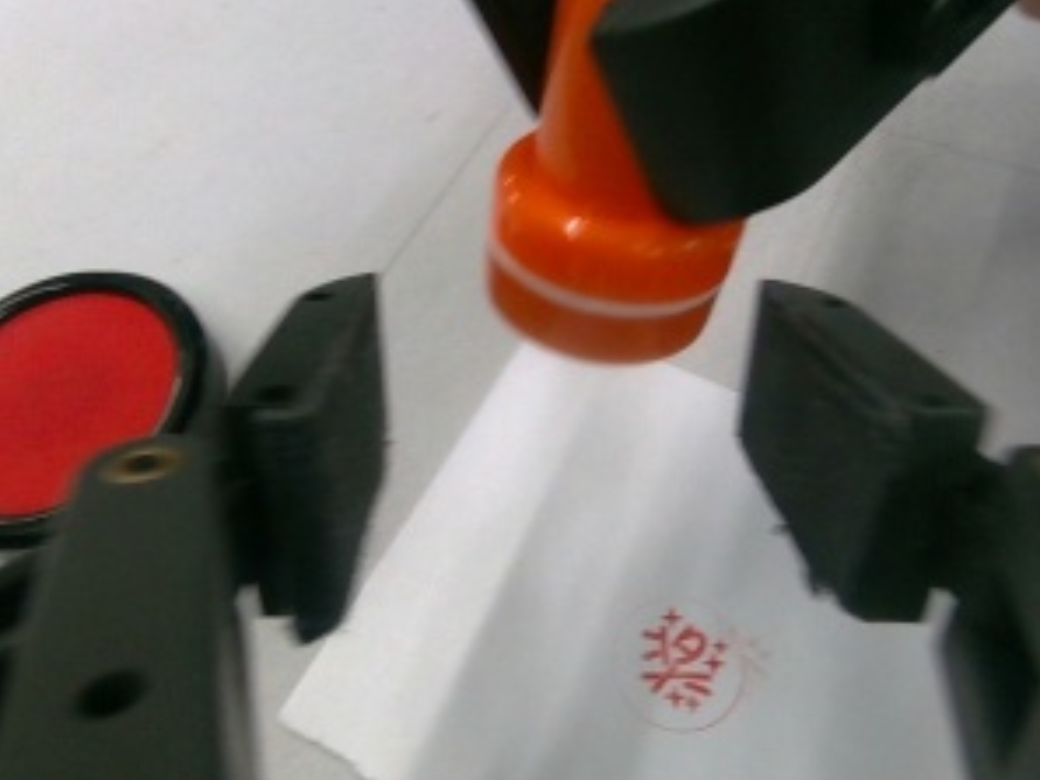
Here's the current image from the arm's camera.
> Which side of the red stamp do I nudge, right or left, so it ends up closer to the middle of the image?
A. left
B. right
B
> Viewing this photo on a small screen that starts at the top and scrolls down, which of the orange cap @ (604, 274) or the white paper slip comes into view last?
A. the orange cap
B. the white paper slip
B
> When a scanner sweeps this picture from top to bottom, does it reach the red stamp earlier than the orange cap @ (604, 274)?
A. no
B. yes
A
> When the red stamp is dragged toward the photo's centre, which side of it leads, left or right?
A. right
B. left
B
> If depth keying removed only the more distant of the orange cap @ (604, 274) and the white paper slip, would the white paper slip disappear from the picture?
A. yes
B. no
A
